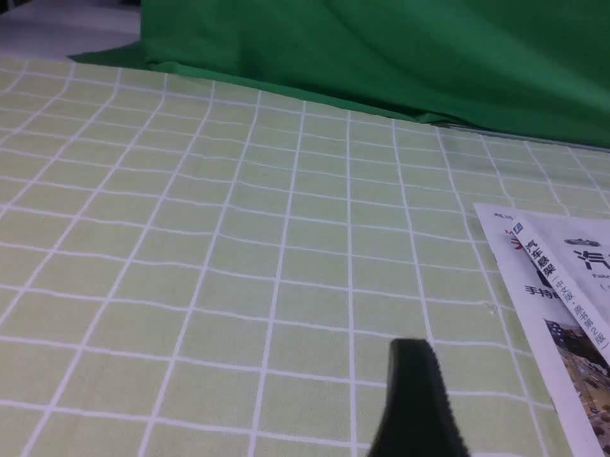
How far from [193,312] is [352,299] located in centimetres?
10.1

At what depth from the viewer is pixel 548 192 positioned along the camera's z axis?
523 millimetres

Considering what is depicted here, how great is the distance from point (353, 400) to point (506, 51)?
1.419 ft

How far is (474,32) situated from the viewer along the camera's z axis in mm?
577

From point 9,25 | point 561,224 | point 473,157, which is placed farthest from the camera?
point 9,25

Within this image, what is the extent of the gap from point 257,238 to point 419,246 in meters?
0.121

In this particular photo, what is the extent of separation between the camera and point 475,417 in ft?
0.988

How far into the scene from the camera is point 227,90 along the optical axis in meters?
0.632

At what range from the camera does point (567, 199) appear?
51.6 cm

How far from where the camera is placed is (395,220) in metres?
0.456

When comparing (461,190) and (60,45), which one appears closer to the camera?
(461,190)

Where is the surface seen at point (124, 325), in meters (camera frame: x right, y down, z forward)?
(-0.102, 0.055, 0.330)

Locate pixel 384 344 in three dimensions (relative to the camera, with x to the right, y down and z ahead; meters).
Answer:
(0.048, 0.069, 0.340)

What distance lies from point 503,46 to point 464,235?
24.8cm

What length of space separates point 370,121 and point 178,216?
0.877 ft

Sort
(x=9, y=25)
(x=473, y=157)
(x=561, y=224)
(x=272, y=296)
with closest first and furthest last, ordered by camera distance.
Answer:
(x=272, y=296)
(x=561, y=224)
(x=473, y=157)
(x=9, y=25)

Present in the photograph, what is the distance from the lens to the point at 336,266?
397mm

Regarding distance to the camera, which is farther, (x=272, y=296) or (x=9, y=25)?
(x=9, y=25)

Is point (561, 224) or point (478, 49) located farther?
point (478, 49)

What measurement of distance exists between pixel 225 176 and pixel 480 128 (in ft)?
1.008

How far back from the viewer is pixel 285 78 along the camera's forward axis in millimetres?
633

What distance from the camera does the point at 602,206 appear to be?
0.511 meters

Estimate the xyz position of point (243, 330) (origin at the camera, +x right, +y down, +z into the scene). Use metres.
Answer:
(-0.036, 0.060, 0.337)
